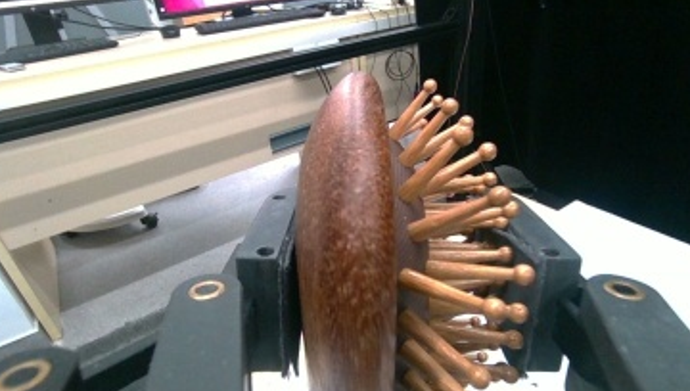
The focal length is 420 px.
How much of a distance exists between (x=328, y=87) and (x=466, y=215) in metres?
1.384

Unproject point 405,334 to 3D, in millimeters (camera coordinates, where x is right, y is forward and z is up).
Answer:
(12, 82, -27)

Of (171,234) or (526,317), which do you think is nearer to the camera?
(526,317)

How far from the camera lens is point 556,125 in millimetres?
1309

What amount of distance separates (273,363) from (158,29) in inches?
64.25

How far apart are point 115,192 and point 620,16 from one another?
1441 millimetres

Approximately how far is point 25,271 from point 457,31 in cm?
142.3

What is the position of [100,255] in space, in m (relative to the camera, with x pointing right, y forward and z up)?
(-0.948, 1.610, -0.234)

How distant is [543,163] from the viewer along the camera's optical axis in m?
1.405

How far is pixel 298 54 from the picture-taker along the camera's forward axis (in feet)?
3.230

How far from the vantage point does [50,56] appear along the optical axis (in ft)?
3.836

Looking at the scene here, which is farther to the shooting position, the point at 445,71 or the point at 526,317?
the point at 445,71

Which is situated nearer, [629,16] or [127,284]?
[629,16]

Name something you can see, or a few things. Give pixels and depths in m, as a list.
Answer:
- brush (353, 273): 0.063 m

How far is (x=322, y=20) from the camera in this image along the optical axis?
1339 mm

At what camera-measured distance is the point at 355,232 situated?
0.064m

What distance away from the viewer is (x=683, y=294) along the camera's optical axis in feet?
1.146

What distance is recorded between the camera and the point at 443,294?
0.076 meters
